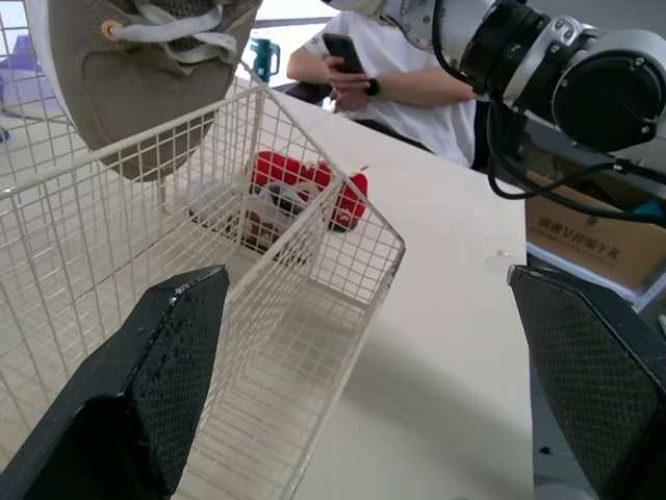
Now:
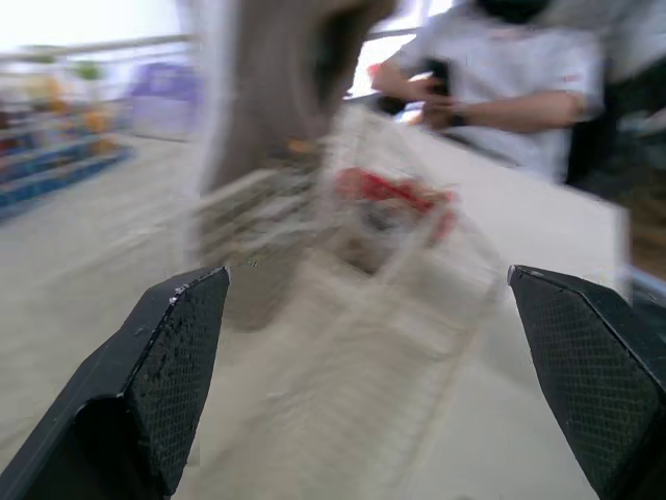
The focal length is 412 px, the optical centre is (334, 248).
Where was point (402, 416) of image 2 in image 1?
[304, 392]
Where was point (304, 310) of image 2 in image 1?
hidden
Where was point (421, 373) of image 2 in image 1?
[325, 348]
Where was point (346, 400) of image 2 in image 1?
[247, 382]
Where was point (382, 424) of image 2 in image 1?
[284, 402]
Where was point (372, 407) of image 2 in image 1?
[274, 386]
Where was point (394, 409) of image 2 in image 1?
[297, 386]
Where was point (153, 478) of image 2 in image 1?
on the gripper
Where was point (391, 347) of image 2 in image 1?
[295, 325]
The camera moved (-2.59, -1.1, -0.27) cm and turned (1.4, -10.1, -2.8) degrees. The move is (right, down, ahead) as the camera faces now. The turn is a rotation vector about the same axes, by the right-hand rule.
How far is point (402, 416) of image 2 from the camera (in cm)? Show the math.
In image 1: (304, 392)
Lens distortion: small
Without the rotation = (304, 392) rotated by (-1.4, 10.1, 2.8) degrees = (370, 404)
Disparity in x = 370 − 402 = -32 px
Pixels from centre = 370 − 334 = 36 px
Depth = (focal length × move right − pixels from centre × move ahead) / disparity = (412 × (-2.59) − 36 × (-0.27)) / (-32) = (-1067.08 − (-9.72)) / (-32) = -1057.36 / (-32) = 33.0 cm
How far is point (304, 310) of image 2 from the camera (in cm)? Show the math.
In image 1: hidden, so can't triangulate
Depth by eye ≈ 38.8 cm
